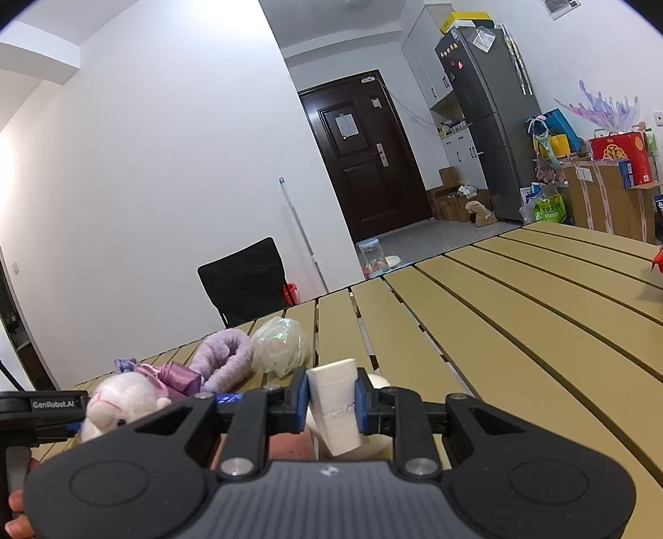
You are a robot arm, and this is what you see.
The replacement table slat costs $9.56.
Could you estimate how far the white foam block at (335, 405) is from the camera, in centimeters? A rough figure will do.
By my estimate, the white foam block at (335, 405) is 12 cm from the camera.

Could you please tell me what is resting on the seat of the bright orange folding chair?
The folding chair is actually black, and its seat is hidden behind the table.

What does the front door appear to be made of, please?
Possibly wood or wood-look metal

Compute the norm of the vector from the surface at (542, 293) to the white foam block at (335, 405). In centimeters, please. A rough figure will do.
The vector from the surface at (542, 293) to the white foam block at (335, 405) has a length of 28 cm.

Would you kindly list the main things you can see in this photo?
I can see a slatted table, a gripper holding a white block, a plush toy, a purple fuzzy item, a clear plastic bag, a chair, a door, a refrigerator and cardboard boxes.

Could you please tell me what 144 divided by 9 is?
16

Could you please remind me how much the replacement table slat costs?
$9.56

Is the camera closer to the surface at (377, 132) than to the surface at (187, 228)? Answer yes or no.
no

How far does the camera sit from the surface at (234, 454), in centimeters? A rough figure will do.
From the viewpoint of this photo, the surface at (234, 454) is 6 cm away.

